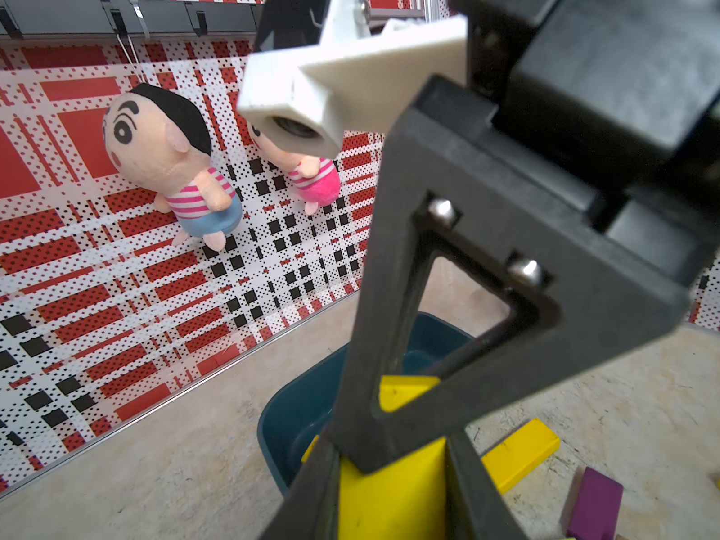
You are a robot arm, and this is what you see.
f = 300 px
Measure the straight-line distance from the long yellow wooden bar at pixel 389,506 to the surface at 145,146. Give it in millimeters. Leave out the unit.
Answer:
395
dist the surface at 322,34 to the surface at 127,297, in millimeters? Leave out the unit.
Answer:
516
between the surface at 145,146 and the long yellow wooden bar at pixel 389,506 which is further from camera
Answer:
surface at 145,146
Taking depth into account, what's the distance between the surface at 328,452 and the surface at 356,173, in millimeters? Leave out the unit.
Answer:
605
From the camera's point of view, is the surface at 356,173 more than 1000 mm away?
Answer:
no
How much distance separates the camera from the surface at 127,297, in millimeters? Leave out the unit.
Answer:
481
